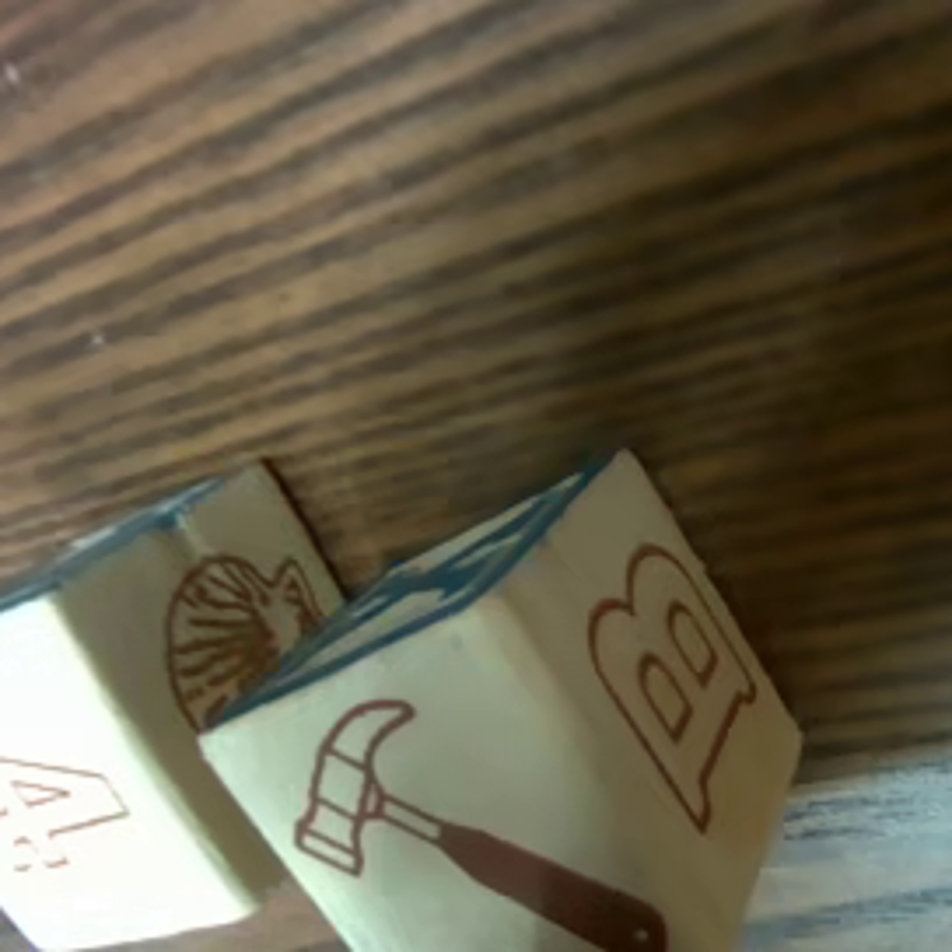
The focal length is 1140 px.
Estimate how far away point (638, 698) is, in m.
0.080
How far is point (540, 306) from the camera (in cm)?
9.0
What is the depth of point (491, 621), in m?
0.070
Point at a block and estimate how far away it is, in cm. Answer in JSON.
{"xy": [502, 757], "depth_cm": 7.3}
